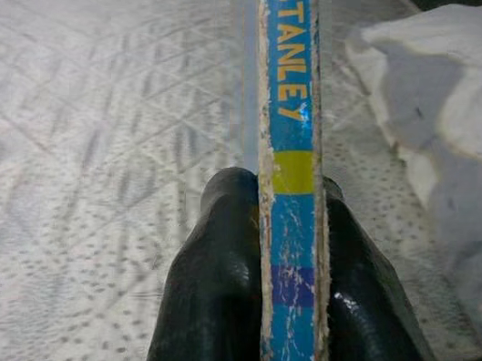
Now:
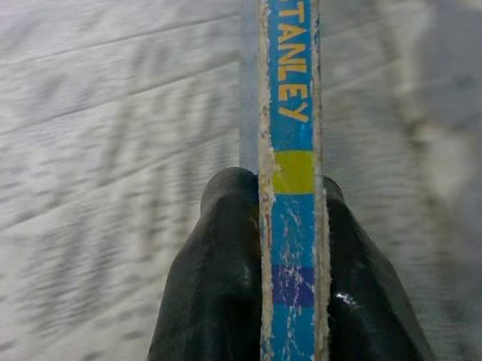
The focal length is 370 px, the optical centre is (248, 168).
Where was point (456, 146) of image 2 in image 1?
[423, 161]
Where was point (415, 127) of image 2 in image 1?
[395, 147]
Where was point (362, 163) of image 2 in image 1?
[358, 186]
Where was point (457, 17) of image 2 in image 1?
[407, 61]
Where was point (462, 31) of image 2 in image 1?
[412, 72]
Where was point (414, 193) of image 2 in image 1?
[402, 201]
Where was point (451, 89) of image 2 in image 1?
[412, 118]
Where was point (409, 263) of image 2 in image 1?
[407, 255]
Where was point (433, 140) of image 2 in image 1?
[408, 158]
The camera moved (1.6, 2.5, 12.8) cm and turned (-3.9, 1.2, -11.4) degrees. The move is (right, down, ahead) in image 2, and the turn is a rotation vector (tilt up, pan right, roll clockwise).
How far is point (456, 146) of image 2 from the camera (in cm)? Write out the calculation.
In image 1: (423, 161)
Lens distortion: small
Corrected for the turn = (423, 161) rotated by (3.9, -1.2, 11.4) degrees = (414, 170)
Disparity in x = 414 − 456 = -42 px
Pixels from centre = 414 − 248 = 166 px
Depth = (focal length × move right − pixels from centre × move ahead) / disparity = (370 × 1.6 − 166 × 12.8) / (-42) = (592 − 2124.8) / (-42) = -1532.8 / (-42) = 36.5 cm
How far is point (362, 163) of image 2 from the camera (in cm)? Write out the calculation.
In image 1: (358, 186)
Lens distortion: small
Corrected for the turn = (358, 186) rotated by (3.9, -1.2, 11.4) degrees = (346, 181)
Disparity in y = 181 − 163 = 18 px
Pixels from centre = 181 − 168 = 13 px
Depth = (focal length × move down − pixels from centre × move ahead) / disparity = (370 × 2.5 − 13 × 12.8) / 18 = (925 − 166.4) / 18 = 758.6 / 18 = 42.1 cm
